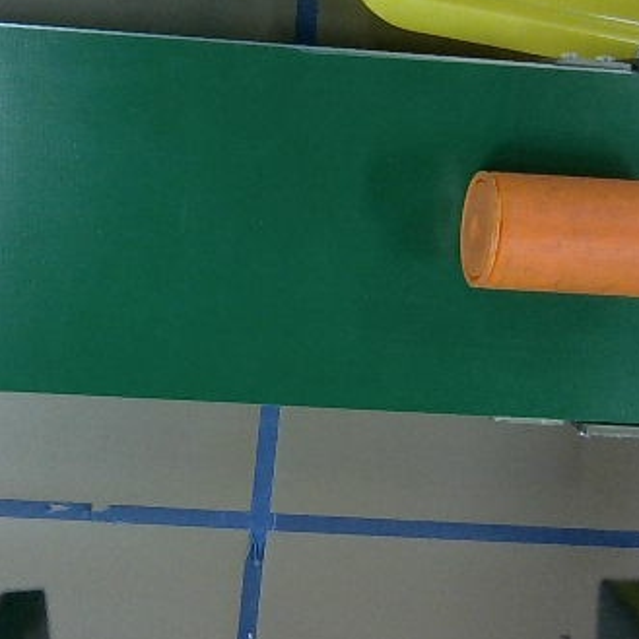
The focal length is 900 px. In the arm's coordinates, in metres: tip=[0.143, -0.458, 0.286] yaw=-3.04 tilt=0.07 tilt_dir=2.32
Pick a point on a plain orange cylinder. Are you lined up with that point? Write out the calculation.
Plain orange cylinder: pixel (589, 235)
Spot straight below the gripper: (258, 332)
Gap right in the picture ≈ 0.124 m
Gap up in the picture ≈ 0.042 m
Picture right, in the arm's axes = (cos(yaw), sin(yaw)) = (cos(-3.04), sin(-3.04)) = (-0.995, -0.101)
Picture up, in the arm's axes = (-sin(yaw), cos(yaw)) = (0.101, -0.995)
Move = gap right × picture right + gap up × picture up = 0.124 × (-0.995, -0.101) + 0.042 × (0.101, -0.995) = (-0.119, -0.054) m
Target = tip + move = (0.143, -0.458) + (-0.119, -0.054) = (0.024, -0.512) m
Distance to move = √((-0.119)² + (-0.054)²) = 0.131 m
Lined up (within 0.02 m)? 0.131 ≥ 0.02, so no
